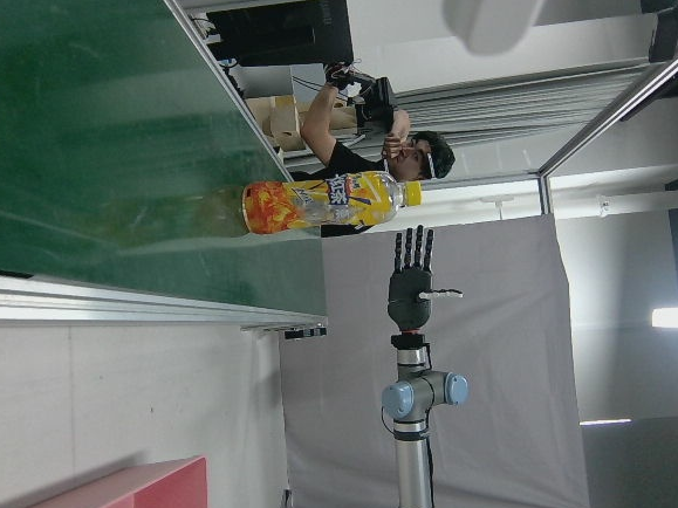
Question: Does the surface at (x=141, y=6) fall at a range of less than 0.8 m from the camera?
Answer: yes

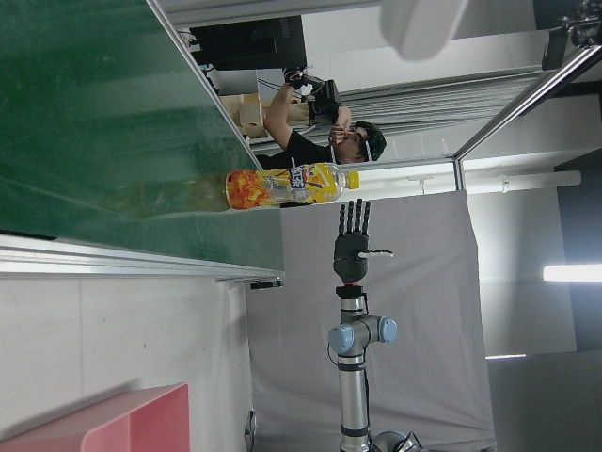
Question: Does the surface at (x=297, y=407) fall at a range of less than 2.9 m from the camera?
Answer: yes

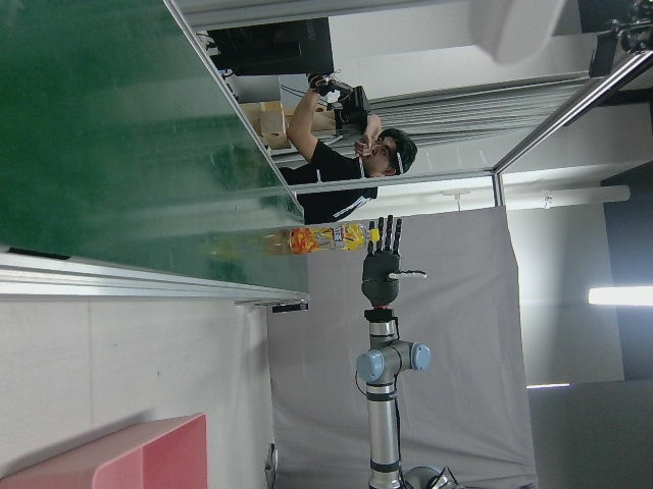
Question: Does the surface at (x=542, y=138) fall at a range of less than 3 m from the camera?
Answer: yes

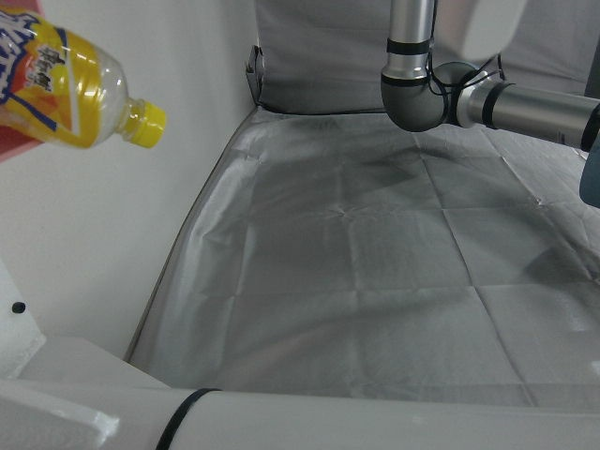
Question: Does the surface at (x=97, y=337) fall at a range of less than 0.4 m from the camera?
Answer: no

